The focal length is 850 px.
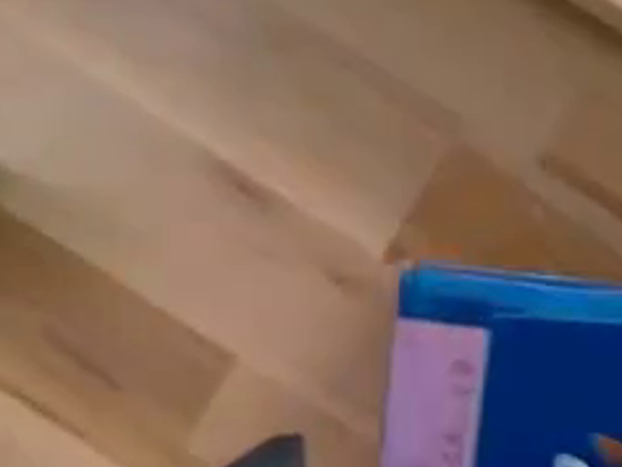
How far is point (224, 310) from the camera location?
23.8 cm

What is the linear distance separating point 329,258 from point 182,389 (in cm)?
5.4

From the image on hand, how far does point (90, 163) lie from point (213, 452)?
3.40 inches

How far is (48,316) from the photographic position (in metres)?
0.246

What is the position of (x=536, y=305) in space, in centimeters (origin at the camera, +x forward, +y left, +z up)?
(10.6, -2.9, -0.9)

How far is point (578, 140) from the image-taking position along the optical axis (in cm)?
22.4

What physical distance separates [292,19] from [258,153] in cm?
3.7

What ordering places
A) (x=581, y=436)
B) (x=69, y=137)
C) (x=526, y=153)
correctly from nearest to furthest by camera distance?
1. (x=581, y=436)
2. (x=526, y=153)
3. (x=69, y=137)

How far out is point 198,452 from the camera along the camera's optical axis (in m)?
0.237

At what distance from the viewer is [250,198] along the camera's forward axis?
239mm

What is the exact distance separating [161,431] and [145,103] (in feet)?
0.296

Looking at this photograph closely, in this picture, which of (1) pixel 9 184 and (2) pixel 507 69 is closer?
(2) pixel 507 69

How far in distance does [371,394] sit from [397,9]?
0.104 metres

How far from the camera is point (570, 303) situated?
10.5 cm

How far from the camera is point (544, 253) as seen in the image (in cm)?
22.4

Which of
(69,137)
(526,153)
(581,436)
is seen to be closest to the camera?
(581,436)

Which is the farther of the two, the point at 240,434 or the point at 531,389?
the point at 240,434

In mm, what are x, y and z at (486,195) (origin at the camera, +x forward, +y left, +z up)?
(227, -48, 10)

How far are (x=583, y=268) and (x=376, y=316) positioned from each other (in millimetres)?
57

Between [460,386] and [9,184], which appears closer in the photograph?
[460,386]

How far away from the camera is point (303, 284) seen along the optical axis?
235 mm

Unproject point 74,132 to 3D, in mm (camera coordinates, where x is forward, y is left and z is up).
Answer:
(249, 63, 27)

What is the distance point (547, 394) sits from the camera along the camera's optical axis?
104 mm
